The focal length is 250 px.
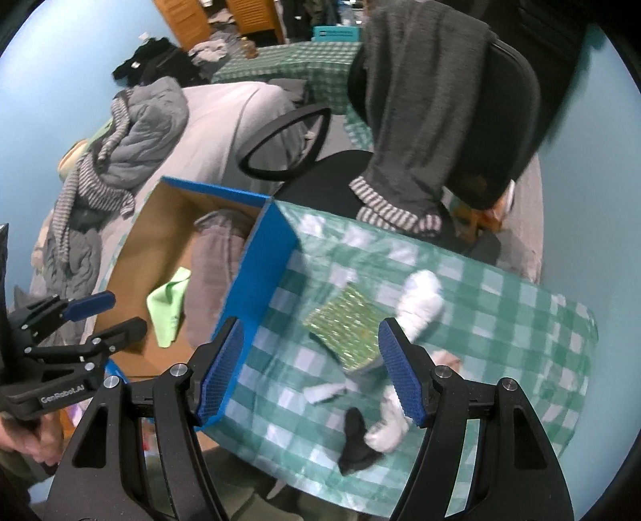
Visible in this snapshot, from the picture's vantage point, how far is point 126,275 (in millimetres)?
321

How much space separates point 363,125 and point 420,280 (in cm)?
134.4

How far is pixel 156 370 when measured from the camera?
333 mm

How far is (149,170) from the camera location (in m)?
0.91

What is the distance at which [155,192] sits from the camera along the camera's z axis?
331 mm

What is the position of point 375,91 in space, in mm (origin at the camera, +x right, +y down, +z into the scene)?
(149, -385, 458)

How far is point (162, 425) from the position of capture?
0.05 meters

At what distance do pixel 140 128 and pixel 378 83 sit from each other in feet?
3.16

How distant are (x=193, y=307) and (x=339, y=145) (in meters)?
1.28

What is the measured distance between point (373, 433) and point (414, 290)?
16.9 cm

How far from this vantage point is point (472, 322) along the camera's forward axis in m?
0.27

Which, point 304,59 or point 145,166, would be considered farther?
point 304,59

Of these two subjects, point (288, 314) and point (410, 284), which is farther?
point (288, 314)

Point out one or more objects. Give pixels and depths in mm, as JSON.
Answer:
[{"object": "table", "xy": [501, 321], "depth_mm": 255}]

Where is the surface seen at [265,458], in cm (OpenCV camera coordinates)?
(-6.2, 27.9, 26.2)

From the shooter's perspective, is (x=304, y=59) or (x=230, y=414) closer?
(x=230, y=414)

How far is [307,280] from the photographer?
1.109 feet

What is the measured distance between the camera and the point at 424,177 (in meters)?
0.51
